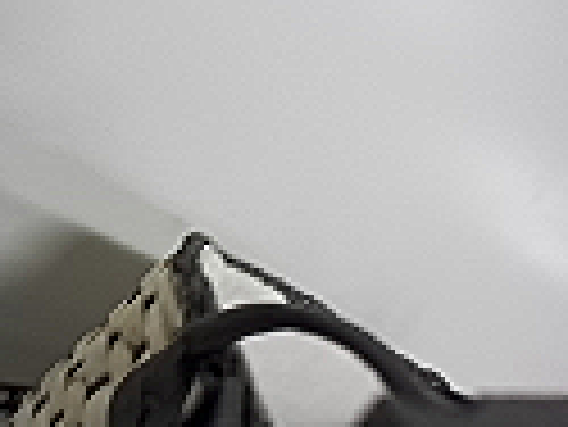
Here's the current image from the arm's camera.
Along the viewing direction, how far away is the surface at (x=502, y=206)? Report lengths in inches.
20.4 inches
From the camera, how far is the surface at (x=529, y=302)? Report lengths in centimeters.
74.3 centimeters
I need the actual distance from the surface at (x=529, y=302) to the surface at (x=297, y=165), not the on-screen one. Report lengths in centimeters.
61.4 centimeters
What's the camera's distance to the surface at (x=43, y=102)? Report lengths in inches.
8.4 inches
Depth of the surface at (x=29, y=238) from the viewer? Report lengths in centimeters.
25.0 centimeters
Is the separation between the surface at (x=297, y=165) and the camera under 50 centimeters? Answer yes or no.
Yes
